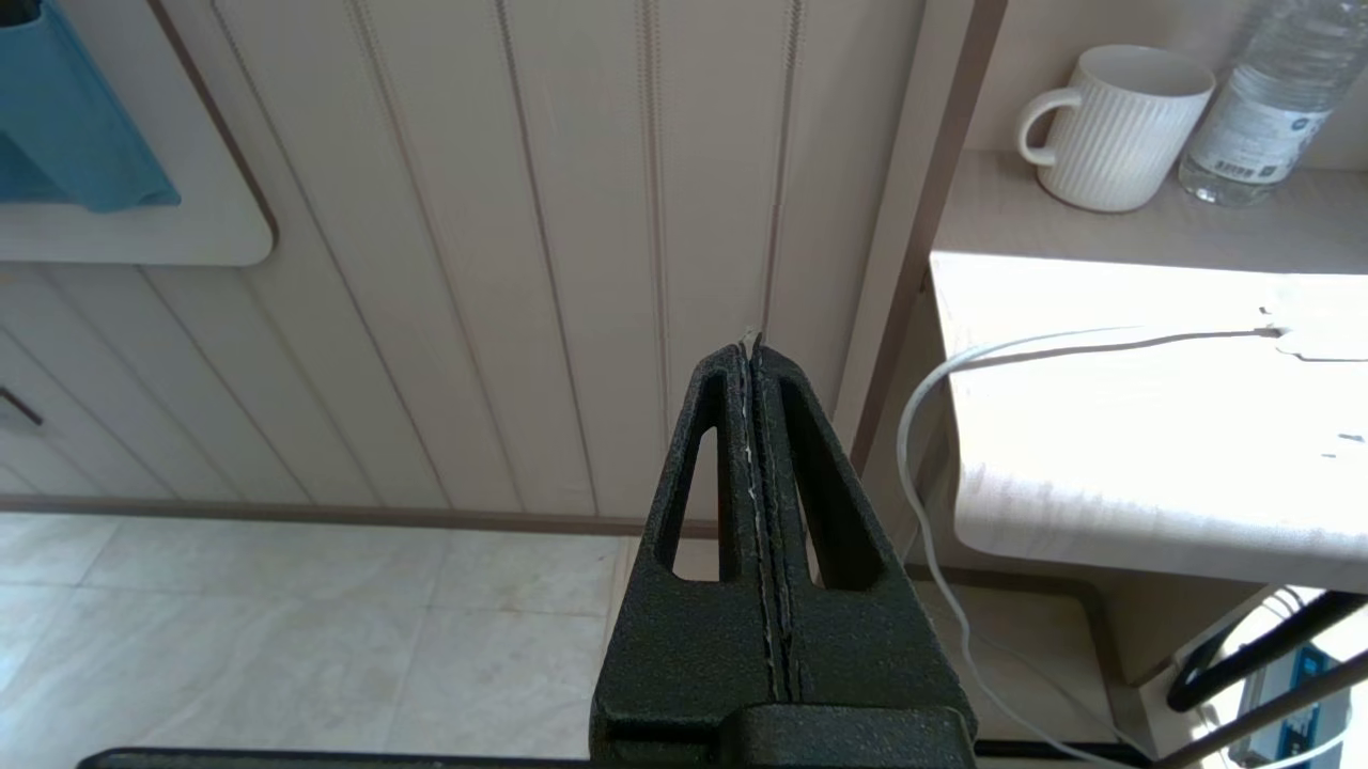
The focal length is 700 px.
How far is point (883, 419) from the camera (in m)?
0.67
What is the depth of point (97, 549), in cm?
123.7
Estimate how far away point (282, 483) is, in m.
1.16
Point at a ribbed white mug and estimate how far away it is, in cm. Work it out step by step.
Location: (1133, 99)
Edge pixels: (1055, 89), (1176, 158)
Apparent size = sqrt((1176 - 1055)^2 + (158 - 89)^2) = 139 px
Actual size ≈ 10.3 cm
Depth = focal length * actual size / apparent size = 700 * 10.3 / 139 = 51.9 cm
